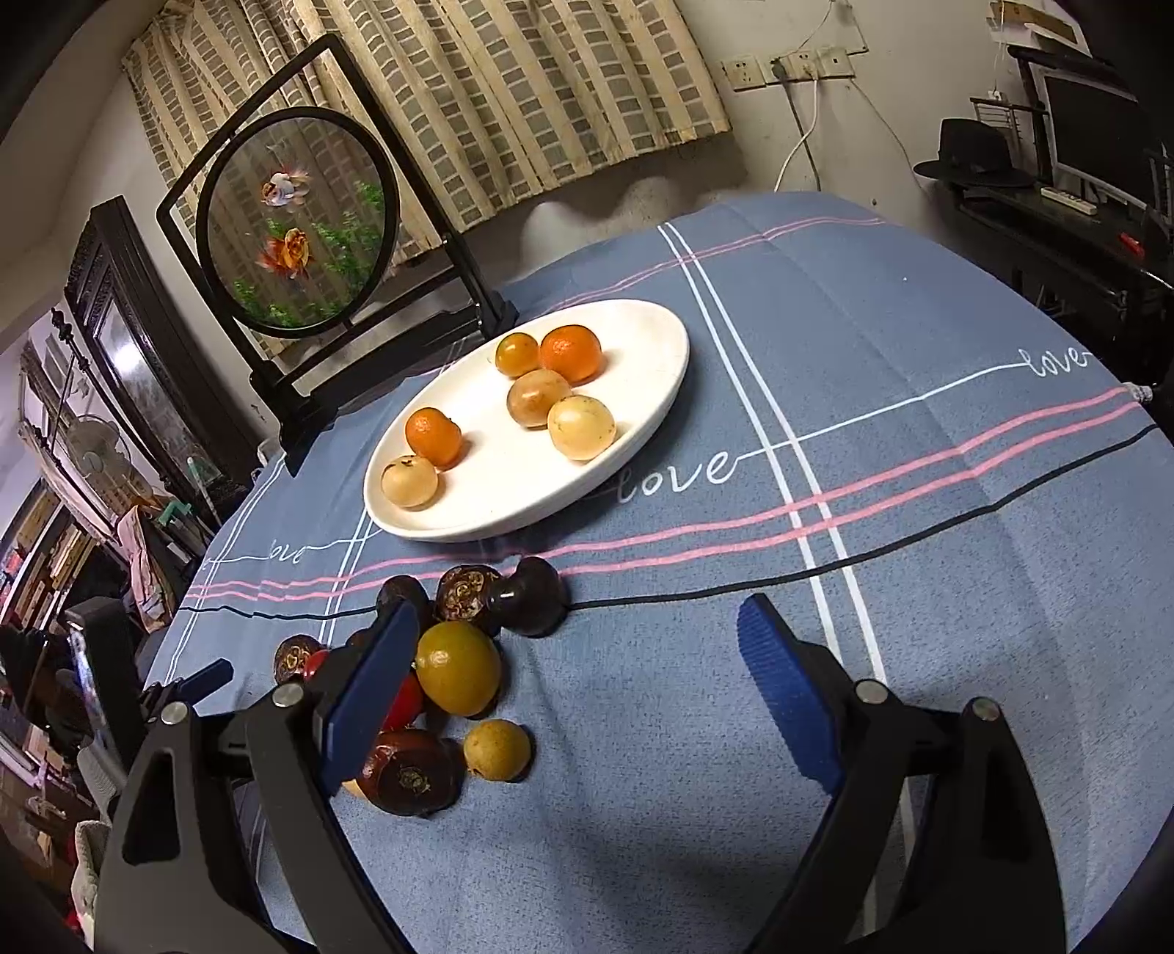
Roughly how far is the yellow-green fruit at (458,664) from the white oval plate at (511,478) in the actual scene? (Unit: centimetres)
Around 14.1 centimetres, point to point.
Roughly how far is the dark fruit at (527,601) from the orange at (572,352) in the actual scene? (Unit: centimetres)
Around 19.3 centimetres, point to point.
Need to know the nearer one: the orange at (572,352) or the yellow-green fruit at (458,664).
It looks like the yellow-green fruit is nearer.
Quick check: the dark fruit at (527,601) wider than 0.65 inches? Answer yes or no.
yes
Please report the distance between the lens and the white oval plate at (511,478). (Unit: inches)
11.3 inches from the camera.
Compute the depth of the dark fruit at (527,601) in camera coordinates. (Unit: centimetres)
It's 19.0 centimetres away.
